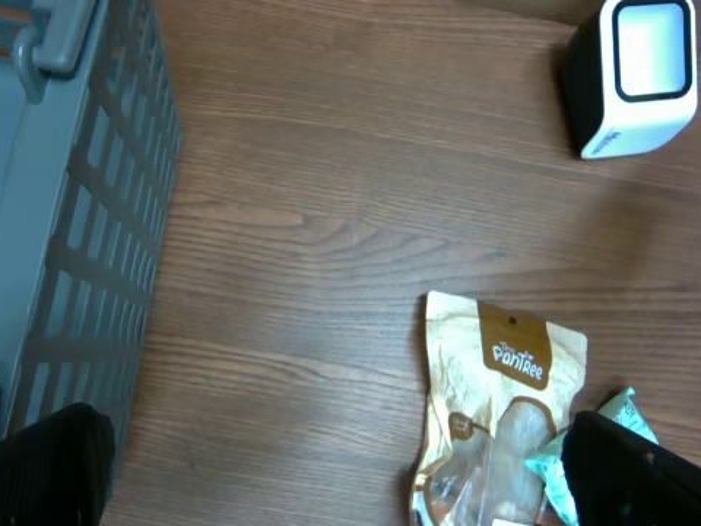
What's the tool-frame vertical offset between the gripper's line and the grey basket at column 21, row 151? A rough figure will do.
Target offset 4 centimeters up.
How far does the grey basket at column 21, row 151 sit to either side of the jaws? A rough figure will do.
Looks like 10 centimeters left.
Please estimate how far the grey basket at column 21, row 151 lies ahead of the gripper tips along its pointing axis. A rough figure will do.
Looks like 9 centimeters.
